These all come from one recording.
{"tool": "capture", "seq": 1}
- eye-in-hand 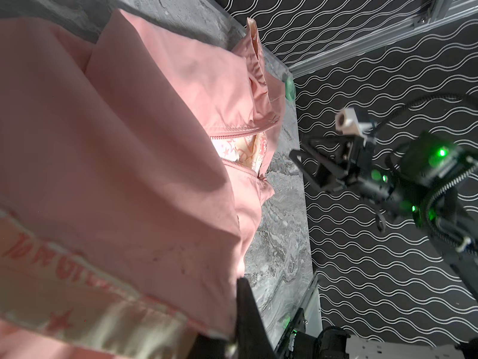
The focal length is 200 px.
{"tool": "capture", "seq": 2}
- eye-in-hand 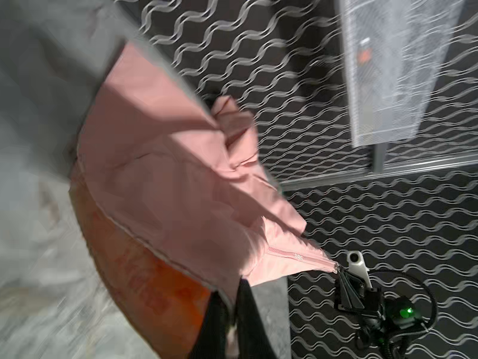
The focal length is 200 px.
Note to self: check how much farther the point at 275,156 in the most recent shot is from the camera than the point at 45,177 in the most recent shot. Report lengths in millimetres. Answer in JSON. {"estimate_mm": 576}
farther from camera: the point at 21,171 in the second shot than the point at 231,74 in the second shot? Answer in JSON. {"estimate": false}
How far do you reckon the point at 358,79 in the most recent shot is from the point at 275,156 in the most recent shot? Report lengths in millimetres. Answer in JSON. {"estimate_mm": 482}
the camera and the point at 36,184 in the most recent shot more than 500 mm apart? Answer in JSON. {"estimate": false}
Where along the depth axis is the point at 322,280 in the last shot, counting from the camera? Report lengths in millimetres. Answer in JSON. {"estimate_mm": 813}
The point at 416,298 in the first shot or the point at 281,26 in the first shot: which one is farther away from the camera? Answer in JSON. {"estimate": "point at 416,298 in the first shot"}
